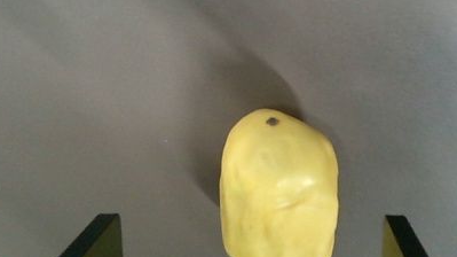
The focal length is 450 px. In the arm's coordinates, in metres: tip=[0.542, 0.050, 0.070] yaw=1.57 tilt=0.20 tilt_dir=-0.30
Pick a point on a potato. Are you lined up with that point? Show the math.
Potato: at (280, 199)
Spot straight below the gripper: (254, 235)
Error right in the image ≈ 0.010 m
Error up in the image ≈ 0.018 m
Image right, in the arm's axes = (cos(yaw), sin(yaw)) = (cos(1.57), sin(1.57)) = (0.001, 1.000)
Image up, in the arm's axes = (-sin(yaw), cos(yaw)) = (-1.000, 0.001)
Move = error right × image right + error up × image up = 0.010 × (0.001, 1.000) + 0.018 × (-1.000, 0.001) = (-0.018, 0.010) m
Goal = tip + move = (0.542, 0.050) + (-0.018, 0.010) = (0.524, 0.060) m
Distance to move = √((-0.018)² + 0.010²) = 0.021 m
Lined up (within 0.02 m)? 0.021 ≥ 0.02, so no
